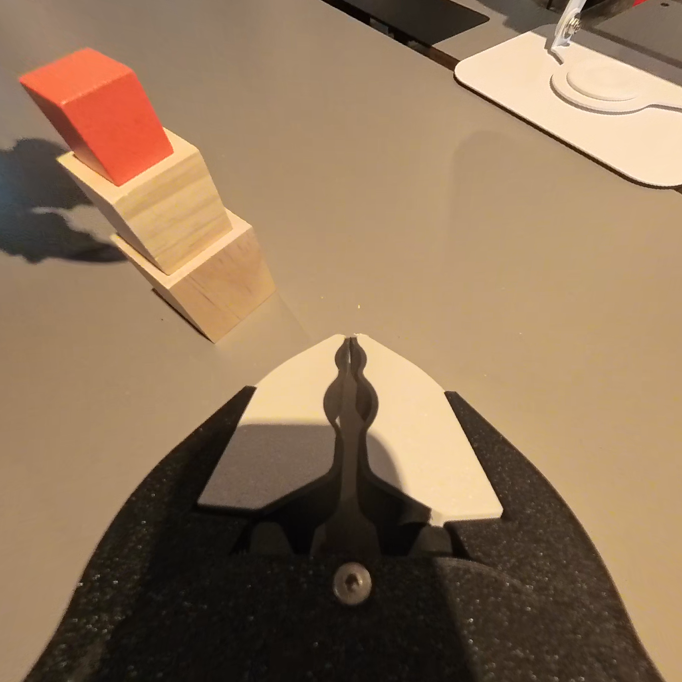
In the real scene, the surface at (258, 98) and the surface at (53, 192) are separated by nineteen centimetres, point to point.
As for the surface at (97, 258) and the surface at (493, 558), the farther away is the surface at (97, 258).
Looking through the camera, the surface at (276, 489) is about six centimetres away.
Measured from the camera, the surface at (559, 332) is eighteen centimetres away.
